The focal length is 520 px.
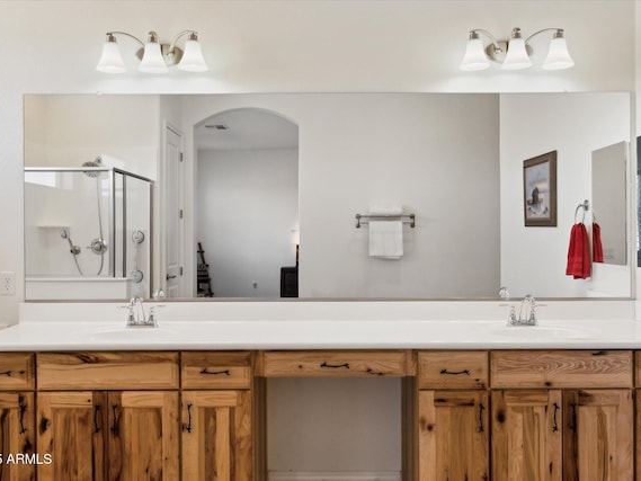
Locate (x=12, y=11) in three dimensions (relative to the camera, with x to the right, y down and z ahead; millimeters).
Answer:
(-1442, -1072, 2489)

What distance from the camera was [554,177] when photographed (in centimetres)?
248

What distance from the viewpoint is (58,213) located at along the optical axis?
250cm

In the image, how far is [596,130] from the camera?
8.12 feet

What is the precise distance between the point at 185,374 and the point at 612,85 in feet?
7.61

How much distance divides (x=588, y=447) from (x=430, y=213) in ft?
3.84

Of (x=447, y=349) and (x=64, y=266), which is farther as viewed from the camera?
(x=64, y=266)

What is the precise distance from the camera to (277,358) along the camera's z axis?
201 cm

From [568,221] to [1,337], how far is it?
2541 millimetres

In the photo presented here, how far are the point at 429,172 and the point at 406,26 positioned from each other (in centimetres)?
70

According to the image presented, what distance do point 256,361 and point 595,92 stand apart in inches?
78.5

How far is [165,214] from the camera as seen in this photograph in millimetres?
2561

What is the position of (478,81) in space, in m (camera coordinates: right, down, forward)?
(0.76, -0.76, 2.50)

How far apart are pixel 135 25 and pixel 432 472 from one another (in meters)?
2.35

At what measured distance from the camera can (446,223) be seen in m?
2.51

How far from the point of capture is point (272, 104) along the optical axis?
2.52 meters

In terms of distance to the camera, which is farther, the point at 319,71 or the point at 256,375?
the point at 319,71

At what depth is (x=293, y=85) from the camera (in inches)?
98.9

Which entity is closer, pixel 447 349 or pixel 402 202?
pixel 447 349

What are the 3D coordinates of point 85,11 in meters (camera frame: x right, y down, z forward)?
(-1.11, -1.08, 2.50)

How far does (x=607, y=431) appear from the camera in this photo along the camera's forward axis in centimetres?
195
